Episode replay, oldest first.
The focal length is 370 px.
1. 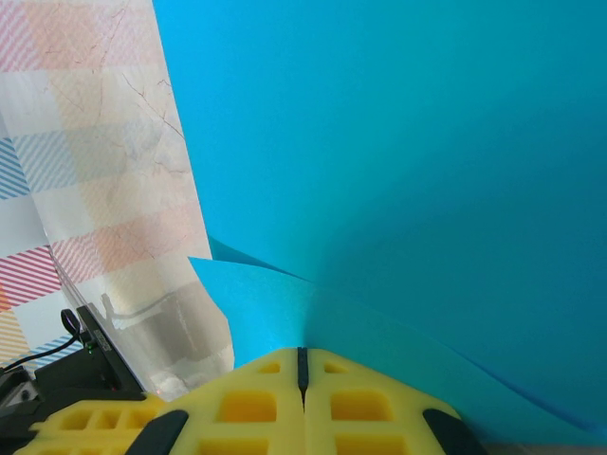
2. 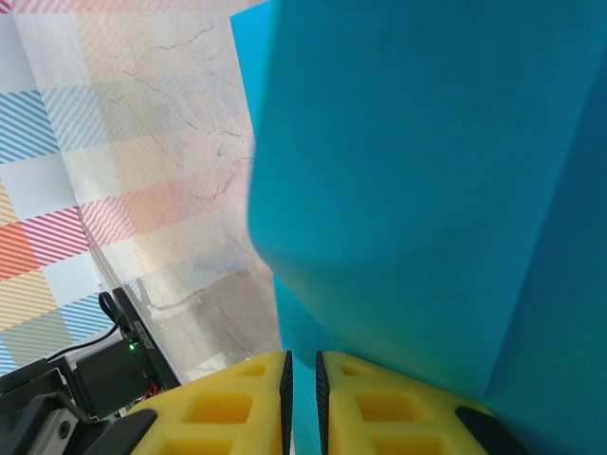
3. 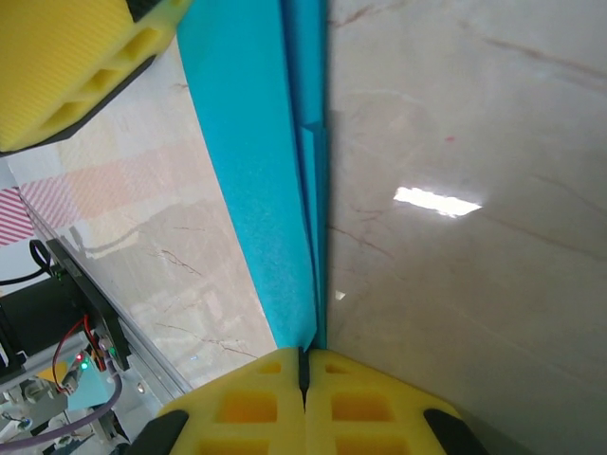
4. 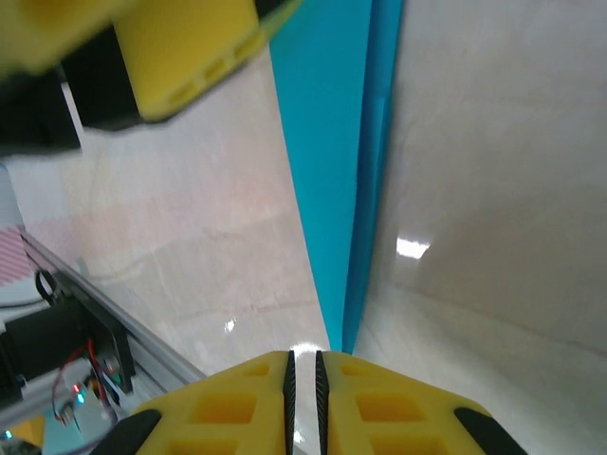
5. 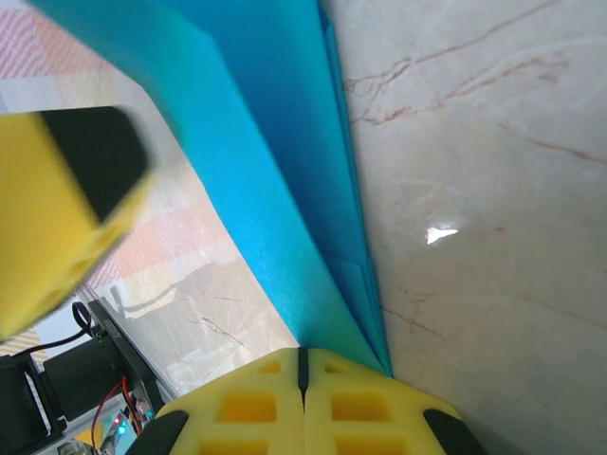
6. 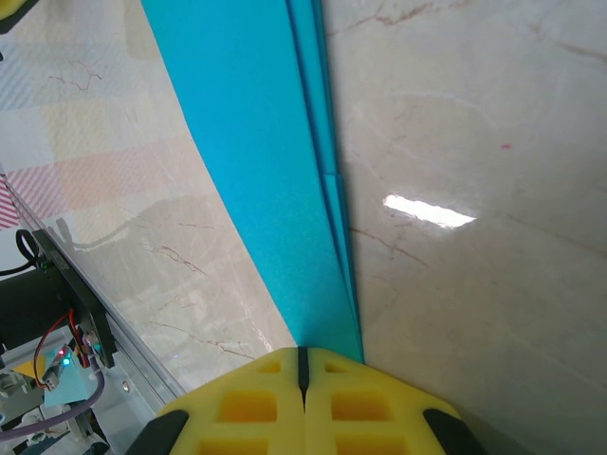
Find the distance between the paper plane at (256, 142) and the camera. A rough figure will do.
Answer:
It's roughly 77 millimeters from the lens.
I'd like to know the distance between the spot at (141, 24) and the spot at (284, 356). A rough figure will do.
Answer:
roughly 95 millimeters
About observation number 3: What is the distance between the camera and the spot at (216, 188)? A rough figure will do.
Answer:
98 millimeters, roughly.
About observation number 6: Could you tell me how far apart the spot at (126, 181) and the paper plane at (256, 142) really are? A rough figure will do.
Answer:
I get 99 millimeters.
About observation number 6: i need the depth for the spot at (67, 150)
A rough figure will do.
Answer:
It's 208 millimeters away.
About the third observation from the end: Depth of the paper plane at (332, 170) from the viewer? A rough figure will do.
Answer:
I'd say 106 millimeters.
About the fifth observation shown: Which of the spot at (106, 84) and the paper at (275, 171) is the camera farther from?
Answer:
My answer is the spot at (106, 84).
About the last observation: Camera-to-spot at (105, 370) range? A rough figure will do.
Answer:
I'd estimate 386 millimeters.
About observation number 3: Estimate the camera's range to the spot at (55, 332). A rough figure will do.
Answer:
It's about 341 millimeters away.
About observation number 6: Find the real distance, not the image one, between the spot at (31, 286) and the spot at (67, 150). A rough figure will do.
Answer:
Looks like 190 millimeters.
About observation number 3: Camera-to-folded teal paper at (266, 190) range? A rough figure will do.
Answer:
Somewhere near 77 millimeters.
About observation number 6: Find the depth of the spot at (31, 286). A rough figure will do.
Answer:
Estimated at 330 millimeters.
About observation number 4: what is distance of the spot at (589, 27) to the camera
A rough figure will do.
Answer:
Close to 63 millimeters.
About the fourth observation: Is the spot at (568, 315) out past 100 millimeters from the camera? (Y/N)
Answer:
N
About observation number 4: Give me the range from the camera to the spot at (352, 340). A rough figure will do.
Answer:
120 millimeters from the camera.
